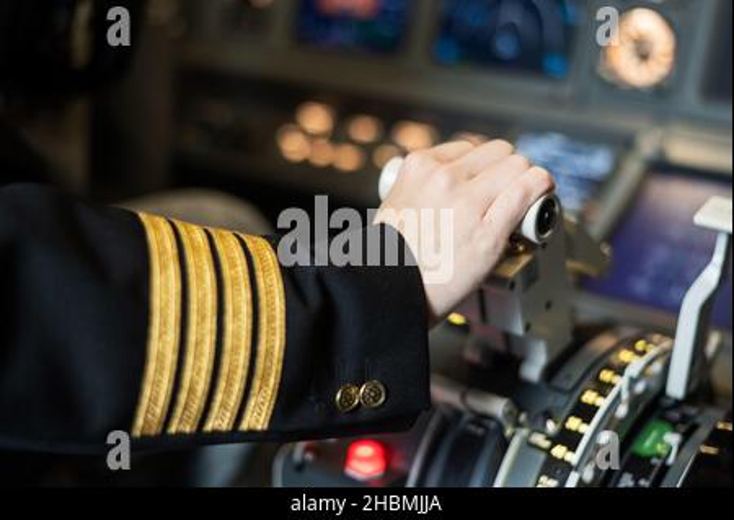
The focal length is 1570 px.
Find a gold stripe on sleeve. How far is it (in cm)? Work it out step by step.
Position in the image: (160, 328)
Edge pixels: (154, 434), (165, 220)
Span in pixels = sqrt((165 - 154)^2 + (434 - 220)^2) = 214 px
True span: about 11.3 cm
Distance from the camera = focal length * true span / span in pixels = 1570 * 11.3 / 214 = 82.9 cm
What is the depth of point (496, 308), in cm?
96.0
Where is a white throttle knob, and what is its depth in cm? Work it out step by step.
Position in the image: (530, 224)
Edge pixels: (380, 175), (557, 224)
Span in pixels = sqrt((557 - 380)^2 + (224 - 175)^2) = 184 px
True span: about 10.6 cm
Distance from the camera = focal length * true span / span in pixels = 1570 * 10.6 / 184 = 90.4 cm
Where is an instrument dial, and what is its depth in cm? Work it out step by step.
Position in the image: (641, 51)
Edge pixels: (625, 87), (658, 13)
Span in pixels = sqrt((658 - 625)^2 + (87 - 13)^2) = 81 px
True span: about 8.1 cm
Distance from the camera = focal length * true span / span in pixels = 1570 * 8.1 / 81 = 157.0 cm
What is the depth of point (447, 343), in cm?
105.1
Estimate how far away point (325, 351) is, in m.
0.87
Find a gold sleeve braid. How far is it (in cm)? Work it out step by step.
Position in the image: (209, 331)
Edge pixels: (207, 432), (212, 230)
Span in pixels = sqrt((212 - 207)^2 + (432 - 230)^2) = 202 px
True span: about 10.9 cm
Distance from the camera = focal length * true span / span in pixels = 1570 * 10.9 / 202 = 84.7 cm
